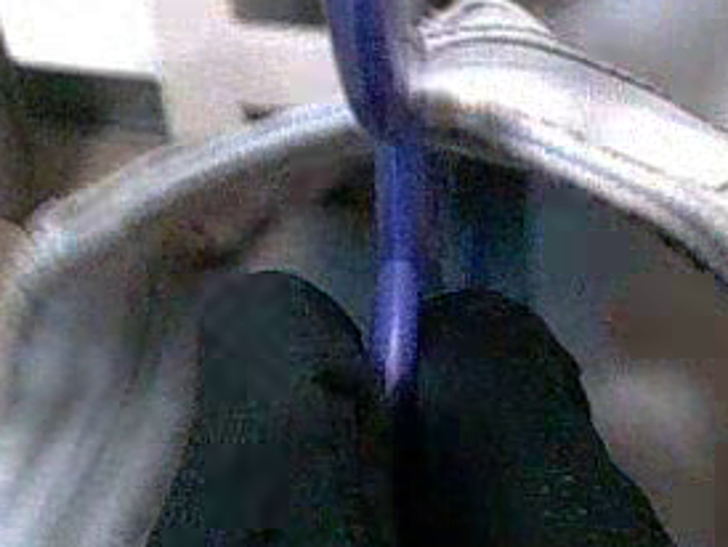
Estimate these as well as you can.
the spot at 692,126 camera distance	8.4 centimeters
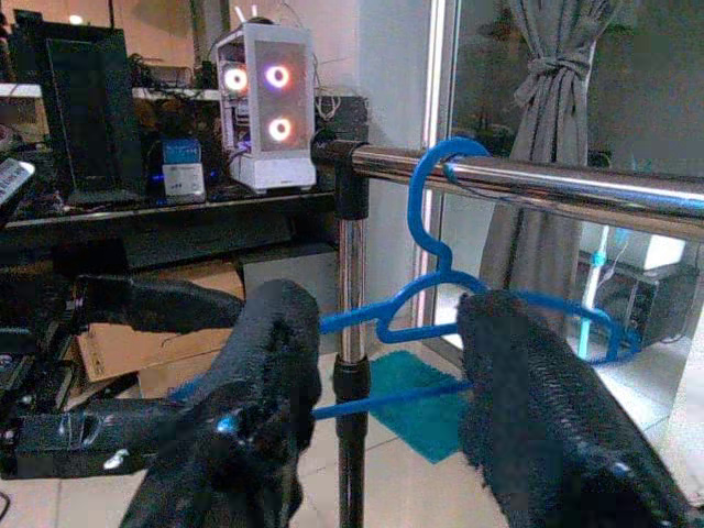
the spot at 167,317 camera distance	22.6 centimeters
